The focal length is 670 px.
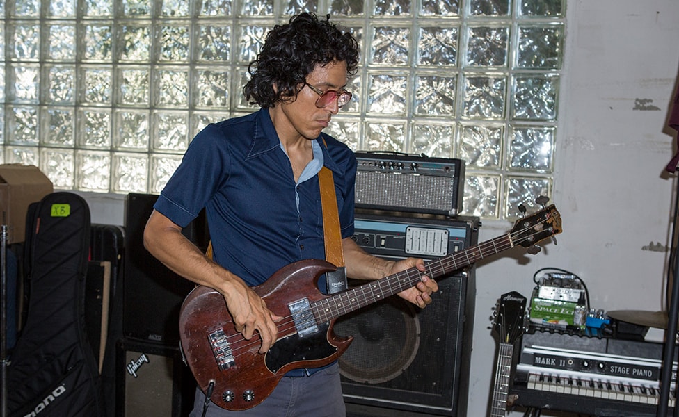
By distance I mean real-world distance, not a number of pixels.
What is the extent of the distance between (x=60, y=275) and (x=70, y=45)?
4.33ft

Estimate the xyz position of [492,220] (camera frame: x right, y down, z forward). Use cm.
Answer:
(68, 5, 295)

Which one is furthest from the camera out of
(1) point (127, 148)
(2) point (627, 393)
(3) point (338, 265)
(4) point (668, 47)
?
(1) point (127, 148)

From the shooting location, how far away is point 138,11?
3326 millimetres

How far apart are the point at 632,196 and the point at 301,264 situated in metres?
1.76

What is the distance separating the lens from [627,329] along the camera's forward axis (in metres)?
2.39

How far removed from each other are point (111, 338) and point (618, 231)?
222 cm

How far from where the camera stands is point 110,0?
3.36 meters

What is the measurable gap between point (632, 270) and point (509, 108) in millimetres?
855

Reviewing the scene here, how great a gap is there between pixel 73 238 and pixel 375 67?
1.52 metres

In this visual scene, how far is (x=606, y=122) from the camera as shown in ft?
9.15

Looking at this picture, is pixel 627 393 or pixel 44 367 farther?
pixel 44 367

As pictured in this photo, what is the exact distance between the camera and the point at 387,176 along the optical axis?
102 inches

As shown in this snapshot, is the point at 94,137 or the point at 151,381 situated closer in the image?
the point at 151,381

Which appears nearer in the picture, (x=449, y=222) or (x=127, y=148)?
(x=449, y=222)

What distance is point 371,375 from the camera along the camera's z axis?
250 centimetres

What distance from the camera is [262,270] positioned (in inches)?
63.7

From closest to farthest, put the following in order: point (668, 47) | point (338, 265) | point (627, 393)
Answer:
point (338, 265)
point (627, 393)
point (668, 47)

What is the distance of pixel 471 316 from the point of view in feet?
8.69

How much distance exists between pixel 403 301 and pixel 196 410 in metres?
1.06

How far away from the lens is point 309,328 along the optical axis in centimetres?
163

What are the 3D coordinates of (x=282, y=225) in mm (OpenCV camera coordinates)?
(-138, 41, 1607)

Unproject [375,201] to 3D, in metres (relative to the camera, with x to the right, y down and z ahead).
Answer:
(0.14, -0.03, 2.60)
